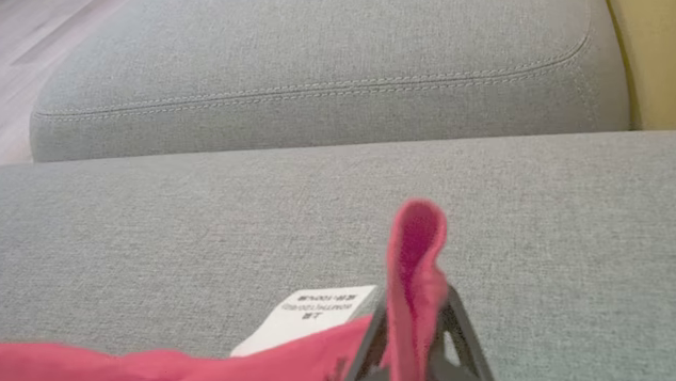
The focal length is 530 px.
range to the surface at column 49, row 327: 22.0 cm
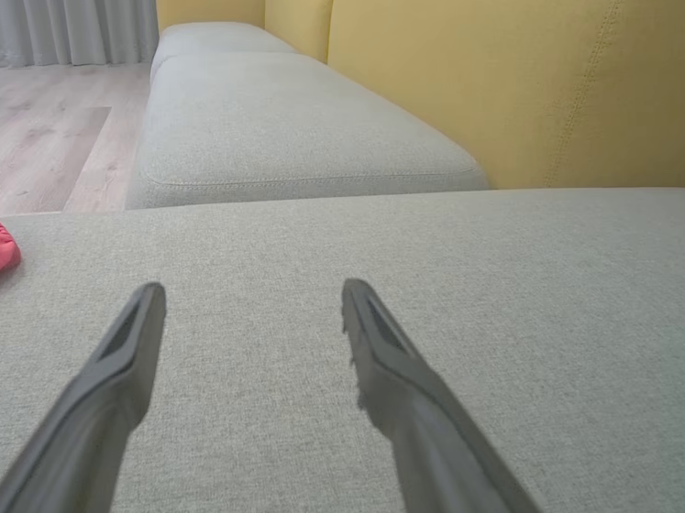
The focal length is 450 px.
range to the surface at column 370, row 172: 68.1 cm
